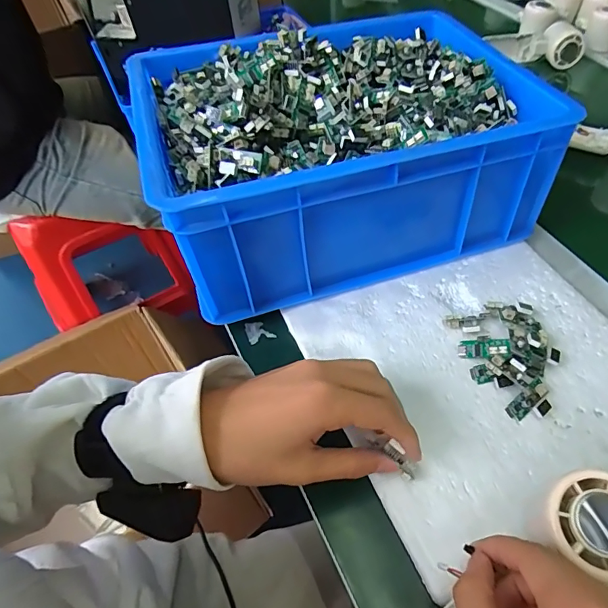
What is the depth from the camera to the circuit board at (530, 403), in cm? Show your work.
Opposite edges: (505, 410), (547, 399)
Real size parallel to the image plane ≈ 3.3 cm
Apparent size = √((547 - 505)² + (410 - 399)²) = 43 px
Focal length ≈ 440 px
Depth = focal length · real size / apparent size = 440 · 3.3 / 43 = 33.8 cm
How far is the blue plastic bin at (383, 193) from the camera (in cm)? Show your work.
Opposite edges: (142, 191), (584, 111)
Real size parallel to the image plane ≈ 43.6 cm
Apparent size = √((584 - 142)² + (191 - 111)²) = 449 px
Depth = focal length · real size / apparent size = 440 · 43.6 / 449 = 42.7 cm
